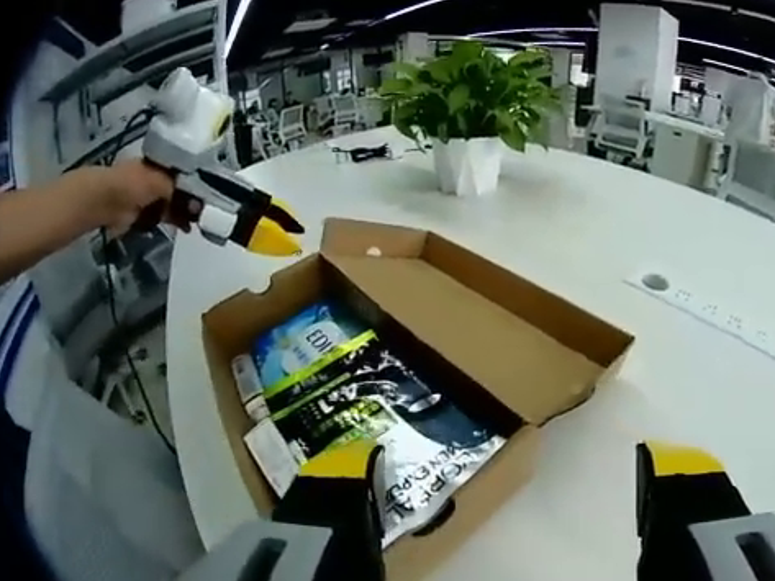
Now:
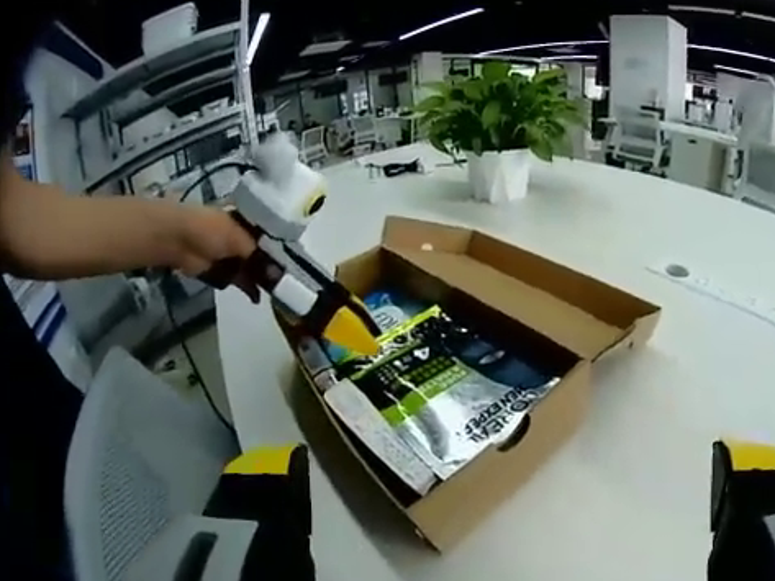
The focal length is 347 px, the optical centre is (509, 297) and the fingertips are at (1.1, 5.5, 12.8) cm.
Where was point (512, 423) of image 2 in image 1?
[437, 498]
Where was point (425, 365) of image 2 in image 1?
[350, 408]
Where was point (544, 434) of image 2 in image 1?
[478, 504]
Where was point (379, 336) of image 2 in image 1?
[308, 363]
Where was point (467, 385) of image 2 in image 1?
[394, 439]
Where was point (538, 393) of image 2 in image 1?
[473, 455]
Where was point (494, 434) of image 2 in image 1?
[419, 506]
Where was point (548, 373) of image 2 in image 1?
[488, 429]
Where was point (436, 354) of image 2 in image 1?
[364, 394]
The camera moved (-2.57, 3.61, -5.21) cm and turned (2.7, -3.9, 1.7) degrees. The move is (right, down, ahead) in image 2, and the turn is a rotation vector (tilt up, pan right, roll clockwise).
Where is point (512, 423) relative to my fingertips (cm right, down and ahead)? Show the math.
Same point in image 1: (437, 498)
Lens distortion: too large to triangulate
Estimated depth: about 22.1 cm
Right of the camera: about 0.1 cm
Down from the camera: about 8.4 cm
From the fingertips = (right, down, depth) - fingertips = (0.1, 8.4, 22.1) - (1.1, 5.5, 12.8) = (-1.0, 2.9, 9.3) cm
Would the fingertips close on that exact spot? no
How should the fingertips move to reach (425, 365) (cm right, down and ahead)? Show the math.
Same point in image 1: (350, 408)
Lens distortion: too large to triangulate
Estimated depth: about 27.0 cm
Right of the camera: about -6.8 cm
Down from the camera: about 5.5 cm
From the fingertips = (right, down, depth) - fingertips = (-6.8, 5.5, 27.0) - (1.1, 5.5, 12.8) = (-7.9, 0.0, 14.2) cm
Would the fingertips close on that exact spot? no
